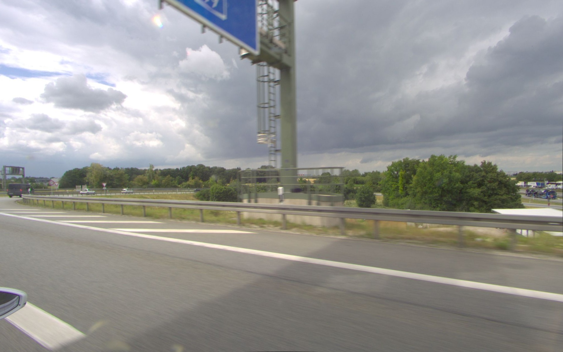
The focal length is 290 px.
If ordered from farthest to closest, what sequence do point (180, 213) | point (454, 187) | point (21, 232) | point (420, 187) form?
point (420, 187), point (454, 187), point (180, 213), point (21, 232)

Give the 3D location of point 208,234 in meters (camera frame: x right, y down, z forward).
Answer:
(-2.17, 1.51, 8.48)

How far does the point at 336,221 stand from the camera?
35.1 ft

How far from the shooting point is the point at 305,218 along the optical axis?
11.0 meters

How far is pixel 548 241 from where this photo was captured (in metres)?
8.20

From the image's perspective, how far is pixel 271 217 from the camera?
38.7ft

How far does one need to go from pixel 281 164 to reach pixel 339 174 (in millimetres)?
2496

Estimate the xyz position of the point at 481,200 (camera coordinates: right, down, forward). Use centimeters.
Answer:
(5164, 471, 7441)

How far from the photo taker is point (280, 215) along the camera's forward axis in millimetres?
11590

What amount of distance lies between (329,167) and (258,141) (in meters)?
3.63

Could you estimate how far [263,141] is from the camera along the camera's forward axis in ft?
40.5

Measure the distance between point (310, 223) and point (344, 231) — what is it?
66.0 inches

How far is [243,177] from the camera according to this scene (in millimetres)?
12532

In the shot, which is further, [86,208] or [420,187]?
[420,187]

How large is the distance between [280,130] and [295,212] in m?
4.20

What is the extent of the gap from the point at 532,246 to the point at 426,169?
7924cm

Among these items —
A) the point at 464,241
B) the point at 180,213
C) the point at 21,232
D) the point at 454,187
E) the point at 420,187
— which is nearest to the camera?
the point at 464,241

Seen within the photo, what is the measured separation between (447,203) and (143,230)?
83.5 meters

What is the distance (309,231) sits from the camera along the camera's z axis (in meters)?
9.34

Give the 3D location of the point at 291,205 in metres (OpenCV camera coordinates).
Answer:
(0.32, 0.74, 9.26)

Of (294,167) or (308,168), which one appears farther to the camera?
(294,167)

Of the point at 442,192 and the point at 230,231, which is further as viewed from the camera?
the point at 442,192

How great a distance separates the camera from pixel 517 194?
7414cm
